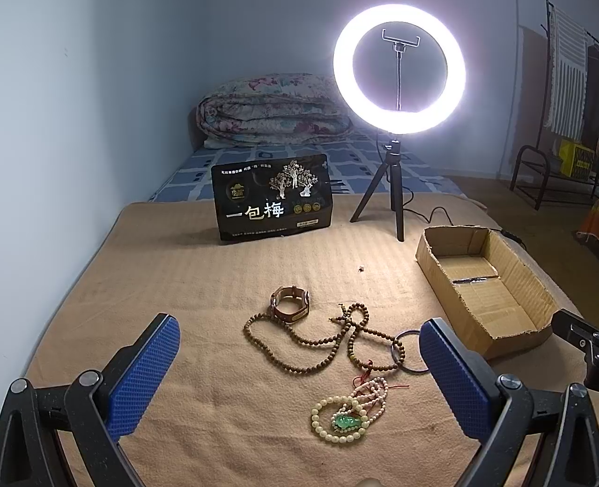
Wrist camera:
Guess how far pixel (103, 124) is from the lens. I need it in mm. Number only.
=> 528
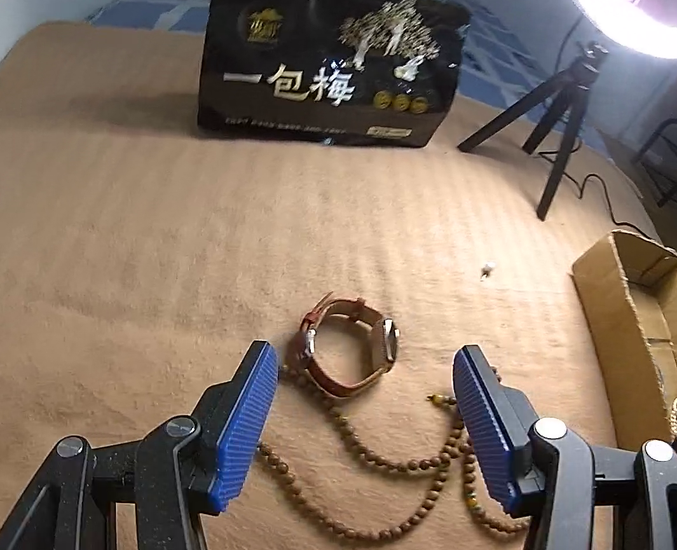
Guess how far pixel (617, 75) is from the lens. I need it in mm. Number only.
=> 1442
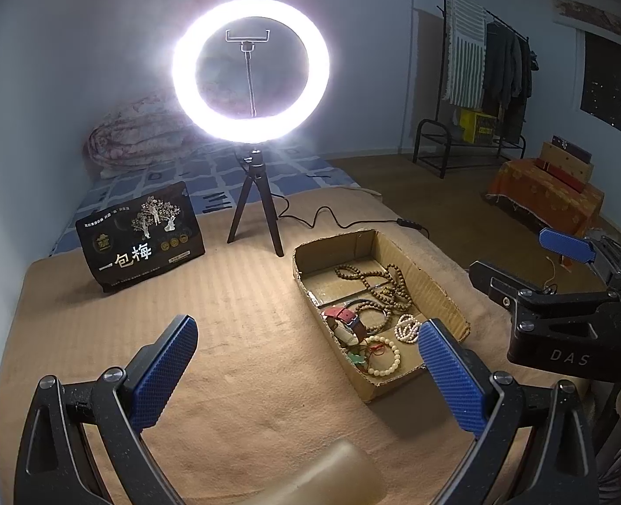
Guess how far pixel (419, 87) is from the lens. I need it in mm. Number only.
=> 1860
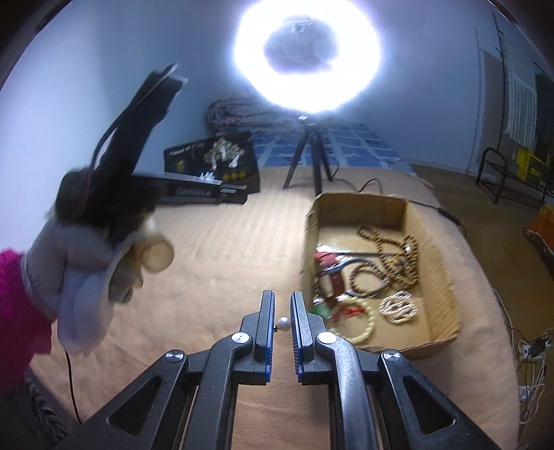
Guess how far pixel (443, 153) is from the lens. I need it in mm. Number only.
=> 1374
